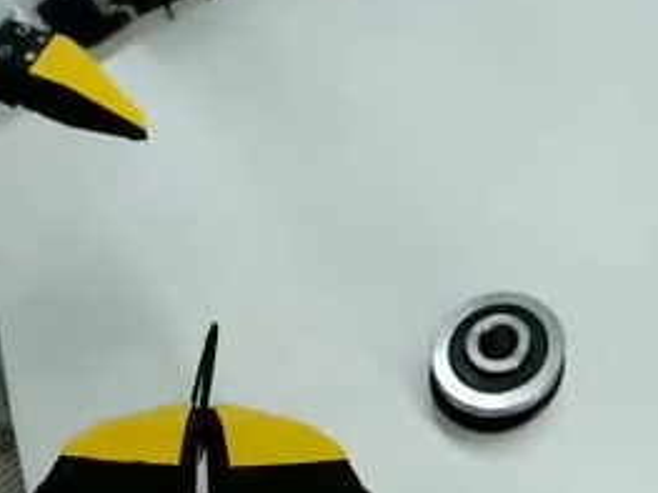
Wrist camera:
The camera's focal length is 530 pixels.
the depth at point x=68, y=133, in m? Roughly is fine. Somewhere near 0.40 meters.
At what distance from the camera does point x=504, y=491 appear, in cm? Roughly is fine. I'd estimate 14 centimeters.
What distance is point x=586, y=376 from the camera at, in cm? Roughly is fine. Around 16 centimeters.
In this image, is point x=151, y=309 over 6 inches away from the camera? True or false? true
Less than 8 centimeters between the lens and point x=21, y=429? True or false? false
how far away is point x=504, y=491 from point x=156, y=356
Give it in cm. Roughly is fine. About 14 centimeters.
